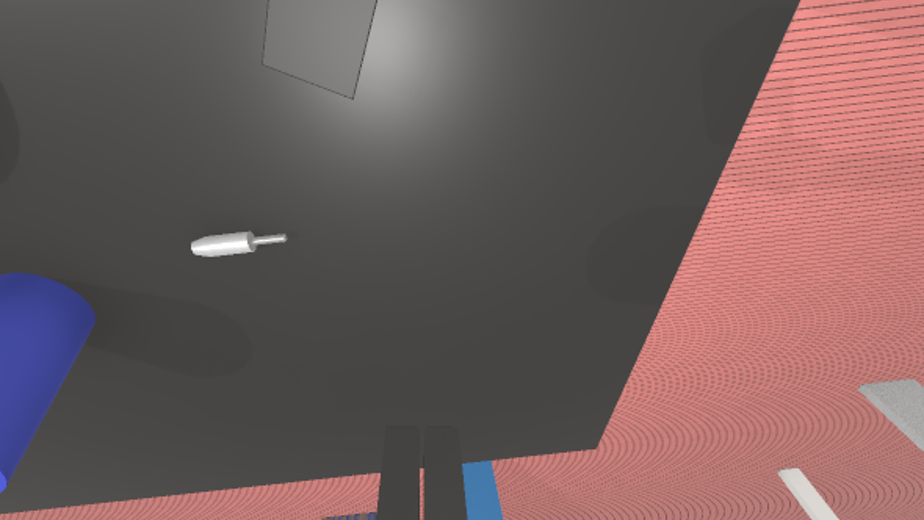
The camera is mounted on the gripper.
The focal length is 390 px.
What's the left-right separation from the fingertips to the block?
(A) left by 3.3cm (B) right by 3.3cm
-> (A)
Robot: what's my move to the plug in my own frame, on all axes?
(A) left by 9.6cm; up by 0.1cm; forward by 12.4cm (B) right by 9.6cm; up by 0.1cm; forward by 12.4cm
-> (A)
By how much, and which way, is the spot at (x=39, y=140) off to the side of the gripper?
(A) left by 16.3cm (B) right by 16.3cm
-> (A)
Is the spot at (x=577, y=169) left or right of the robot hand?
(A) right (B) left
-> (A)
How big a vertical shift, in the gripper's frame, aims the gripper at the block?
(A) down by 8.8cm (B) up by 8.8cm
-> (B)
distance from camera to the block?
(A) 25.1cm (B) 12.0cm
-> (B)
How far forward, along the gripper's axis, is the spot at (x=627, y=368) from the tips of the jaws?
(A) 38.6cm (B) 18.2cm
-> (B)
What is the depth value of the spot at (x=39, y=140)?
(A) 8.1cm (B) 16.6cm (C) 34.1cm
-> (B)
